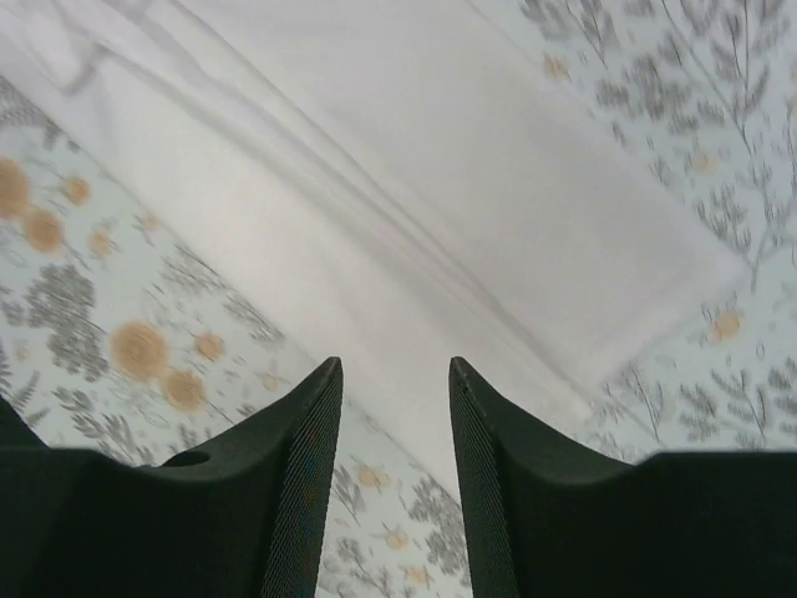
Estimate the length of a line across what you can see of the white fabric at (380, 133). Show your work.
Actual size: about 21.5 cm
Opposite edges: (238, 287), (483, 23)
Apparent size = sqrt((483 - 238)^2 + (287 - 23)^2) = 360 px
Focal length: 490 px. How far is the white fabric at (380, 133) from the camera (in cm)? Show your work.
Distance = focal length * actual size / apparent size = 490 * 21.5 / 360 = 29.3 cm
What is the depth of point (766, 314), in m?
0.272
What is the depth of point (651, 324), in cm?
28.2
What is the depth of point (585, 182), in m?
0.277
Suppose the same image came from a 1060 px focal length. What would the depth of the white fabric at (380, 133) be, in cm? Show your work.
Distance = focal length * actual size / apparent size = 1060 * 21.5 / 360 = 63.3 cm
